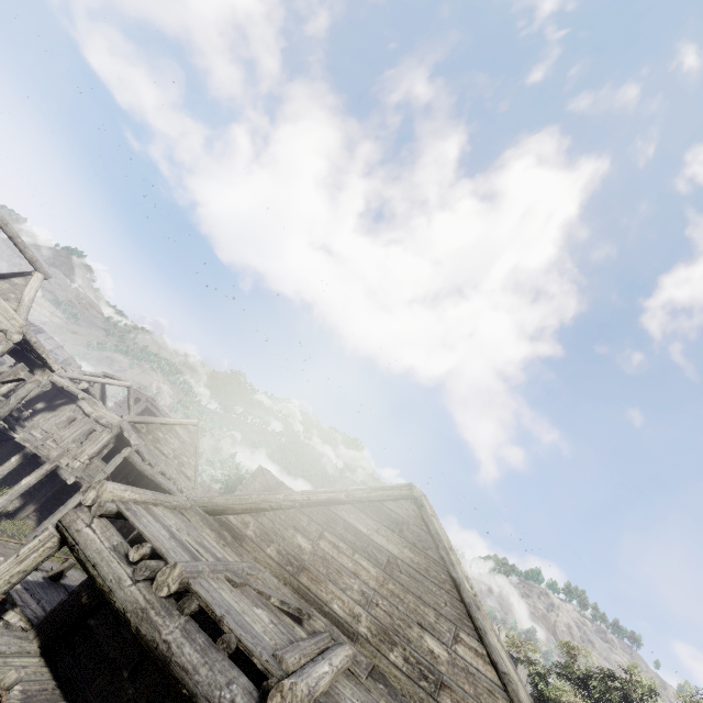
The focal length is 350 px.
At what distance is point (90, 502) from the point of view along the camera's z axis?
591 cm

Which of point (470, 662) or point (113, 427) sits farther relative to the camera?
point (113, 427)

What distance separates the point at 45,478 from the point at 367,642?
64.8ft

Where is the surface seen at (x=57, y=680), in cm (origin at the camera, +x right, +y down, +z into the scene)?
(-493, 552, 590)

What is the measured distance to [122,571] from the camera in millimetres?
5102

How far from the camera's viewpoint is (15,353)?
55.9 ft

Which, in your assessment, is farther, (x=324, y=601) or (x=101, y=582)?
(x=324, y=601)

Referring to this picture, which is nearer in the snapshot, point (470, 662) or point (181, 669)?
point (181, 669)

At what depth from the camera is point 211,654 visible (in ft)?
14.4

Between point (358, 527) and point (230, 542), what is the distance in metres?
2.69

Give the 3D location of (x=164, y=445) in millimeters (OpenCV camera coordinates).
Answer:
(-12230, 6133, 22953)

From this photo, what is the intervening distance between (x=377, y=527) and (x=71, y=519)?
214 inches

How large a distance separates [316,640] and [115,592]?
3035 millimetres

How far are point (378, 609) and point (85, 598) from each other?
5.50m

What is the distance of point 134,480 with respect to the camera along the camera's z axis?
854 inches

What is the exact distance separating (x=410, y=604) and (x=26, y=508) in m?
19.6

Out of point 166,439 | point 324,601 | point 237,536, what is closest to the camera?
point 324,601

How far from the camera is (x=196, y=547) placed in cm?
624

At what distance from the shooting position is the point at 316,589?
22.4 ft

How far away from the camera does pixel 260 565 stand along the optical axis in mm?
7078

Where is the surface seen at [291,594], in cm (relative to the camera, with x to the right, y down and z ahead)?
(-112, 453, 655)

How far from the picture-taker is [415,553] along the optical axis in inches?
274

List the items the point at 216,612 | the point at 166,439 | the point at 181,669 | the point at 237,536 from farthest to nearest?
the point at 166,439 → the point at 237,536 → the point at 216,612 → the point at 181,669
